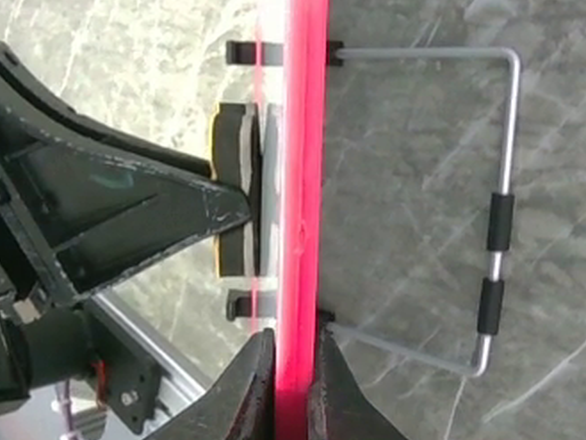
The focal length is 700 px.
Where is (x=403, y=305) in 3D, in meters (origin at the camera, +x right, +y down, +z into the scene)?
(0.058, 0.045, 0.364)

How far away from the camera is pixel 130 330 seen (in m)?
0.55

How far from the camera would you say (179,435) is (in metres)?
0.09

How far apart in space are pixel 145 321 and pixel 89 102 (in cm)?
17.6

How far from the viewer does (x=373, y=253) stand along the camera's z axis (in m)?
0.38

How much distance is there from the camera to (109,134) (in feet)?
0.96

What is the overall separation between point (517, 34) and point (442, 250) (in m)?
0.10

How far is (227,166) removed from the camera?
289 millimetres

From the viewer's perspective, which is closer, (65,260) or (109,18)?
(65,260)

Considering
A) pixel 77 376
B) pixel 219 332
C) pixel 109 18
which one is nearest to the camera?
pixel 219 332

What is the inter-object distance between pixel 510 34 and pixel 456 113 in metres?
0.04

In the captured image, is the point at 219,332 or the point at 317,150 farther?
the point at 219,332

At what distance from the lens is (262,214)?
298 mm

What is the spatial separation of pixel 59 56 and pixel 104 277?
0.36 m

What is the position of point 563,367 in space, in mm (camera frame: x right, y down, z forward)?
(121, 66, 304)

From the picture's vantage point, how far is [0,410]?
20.70 inches

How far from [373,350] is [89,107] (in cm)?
31.3

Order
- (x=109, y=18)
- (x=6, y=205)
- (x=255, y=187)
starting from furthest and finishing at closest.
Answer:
(x=109, y=18) > (x=255, y=187) > (x=6, y=205)

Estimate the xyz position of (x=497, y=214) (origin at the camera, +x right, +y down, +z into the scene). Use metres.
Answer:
(0.094, -0.002, 0.319)

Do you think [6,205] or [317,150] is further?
[6,205]

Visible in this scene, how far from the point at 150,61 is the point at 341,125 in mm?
180

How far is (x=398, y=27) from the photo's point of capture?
0.35 metres

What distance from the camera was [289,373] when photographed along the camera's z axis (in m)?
0.11
